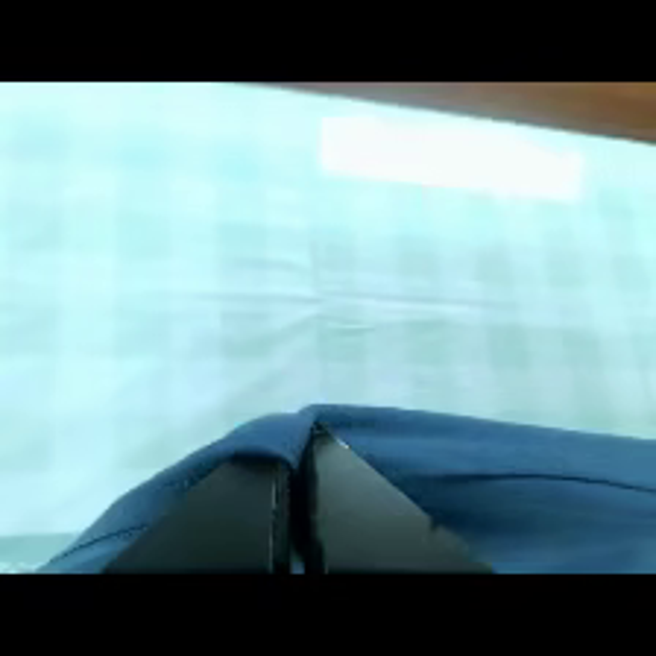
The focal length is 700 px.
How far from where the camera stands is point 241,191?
559 millimetres

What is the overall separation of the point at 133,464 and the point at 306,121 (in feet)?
1.048

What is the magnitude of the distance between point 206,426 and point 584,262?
384mm

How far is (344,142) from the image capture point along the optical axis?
60.4 cm

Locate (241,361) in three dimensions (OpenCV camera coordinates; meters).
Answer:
(-0.047, 0.016, 0.519)

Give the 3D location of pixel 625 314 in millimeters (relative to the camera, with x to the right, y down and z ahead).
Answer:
(293, -23, 644)

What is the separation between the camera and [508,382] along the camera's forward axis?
23.07 inches

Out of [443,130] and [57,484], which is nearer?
[57,484]

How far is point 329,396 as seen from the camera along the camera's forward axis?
0.532 m

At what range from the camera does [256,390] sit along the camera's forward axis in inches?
20.31

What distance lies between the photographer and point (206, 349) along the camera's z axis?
51.3cm

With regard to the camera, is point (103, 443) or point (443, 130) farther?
point (443, 130)

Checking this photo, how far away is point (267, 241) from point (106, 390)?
170 millimetres

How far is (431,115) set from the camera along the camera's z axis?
646mm

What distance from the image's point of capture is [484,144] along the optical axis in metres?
0.656

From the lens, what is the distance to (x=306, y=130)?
23.46 inches

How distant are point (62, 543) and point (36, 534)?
0.056 ft

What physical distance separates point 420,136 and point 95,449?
0.391m

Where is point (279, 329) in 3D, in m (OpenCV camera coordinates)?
(-0.020, -0.008, 0.536)

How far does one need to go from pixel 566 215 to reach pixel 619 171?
3.68 inches
